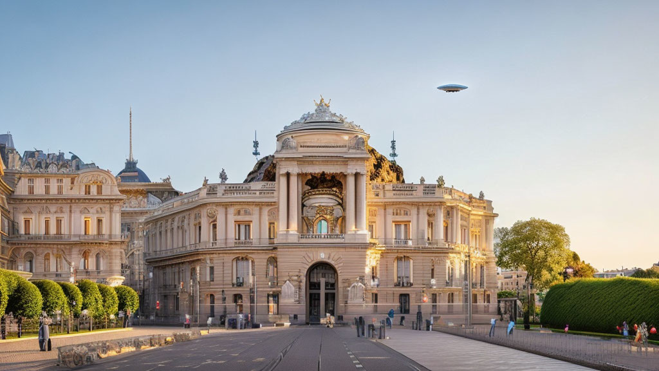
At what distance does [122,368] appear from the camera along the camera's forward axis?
42844 millimetres

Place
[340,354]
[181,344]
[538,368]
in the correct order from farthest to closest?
[181,344] → [340,354] → [538,368]

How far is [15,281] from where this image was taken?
2815 inches

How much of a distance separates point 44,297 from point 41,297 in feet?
9.72

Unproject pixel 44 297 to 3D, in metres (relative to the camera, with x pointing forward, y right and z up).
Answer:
(77.31, -22.96, -9.03)

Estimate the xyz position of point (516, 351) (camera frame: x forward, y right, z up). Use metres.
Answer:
(56.44, 10.98, -9.77)

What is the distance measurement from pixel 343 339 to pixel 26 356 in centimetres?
2862

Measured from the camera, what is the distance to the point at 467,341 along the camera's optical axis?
227 ft

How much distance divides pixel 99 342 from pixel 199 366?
11544 millimetres

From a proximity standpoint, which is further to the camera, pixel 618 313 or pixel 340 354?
pixel 618 313

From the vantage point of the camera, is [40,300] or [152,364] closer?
[152,364]

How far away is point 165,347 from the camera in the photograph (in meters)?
62.6

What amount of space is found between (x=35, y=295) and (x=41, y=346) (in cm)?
1911

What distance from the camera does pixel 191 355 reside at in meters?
52.7

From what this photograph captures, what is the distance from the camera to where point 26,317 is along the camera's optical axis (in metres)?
73.8

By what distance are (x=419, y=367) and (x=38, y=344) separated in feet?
93.3

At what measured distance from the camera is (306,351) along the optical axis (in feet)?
182

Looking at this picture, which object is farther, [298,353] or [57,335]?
[57,335]

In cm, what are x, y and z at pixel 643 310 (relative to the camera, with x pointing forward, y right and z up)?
(7344, 2402, -956)

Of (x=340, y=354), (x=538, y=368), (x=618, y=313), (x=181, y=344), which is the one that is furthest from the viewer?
(x=618, y=313)

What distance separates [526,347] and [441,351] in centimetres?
664

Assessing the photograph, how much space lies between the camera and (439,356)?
5091 centimetres

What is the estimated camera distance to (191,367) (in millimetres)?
43156
